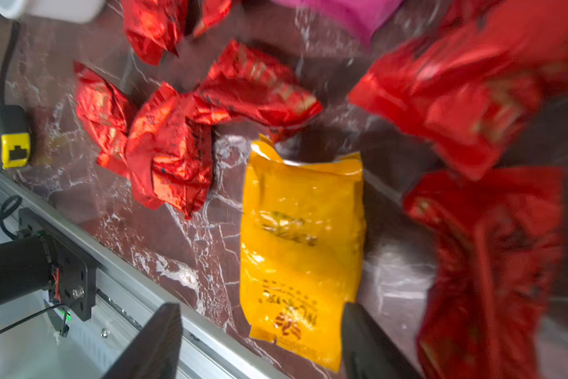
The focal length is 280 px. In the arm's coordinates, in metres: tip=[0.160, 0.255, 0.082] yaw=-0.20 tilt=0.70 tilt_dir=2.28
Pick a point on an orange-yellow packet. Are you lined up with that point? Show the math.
Orange-yellow packet: pixel (300, 248)
Where the gripper would land if it went straight down: (299, 280)
Gap right in the image ≈ 0.000 m
Gap up in the image ≈ 0.012 m
Image right, in the arm's axes = (cos(yaw), sin(yaw)) = (cos(-0.20), sin(-0.20)) = (0.980, -0.199)
Image up, in the arm's axes = (-sin(yaw), cos(yaw)) = (0.199, 0.980)
Move = gap right * image right + gap up * image up = 0.000 * (0.980, -0.199) + 0.012 * (0.199, 0.980) = (0.002, 0.012) m
Target = tip + move = (0.160, 0.255) + (0.002, 0.012) = (0.162, 0.267) m
Length of the move = sqrt(0.002^2 + 0.012^2) = 0.012 m
Lined up (within 0.02 m)? 0.012 < 0.02, so yes
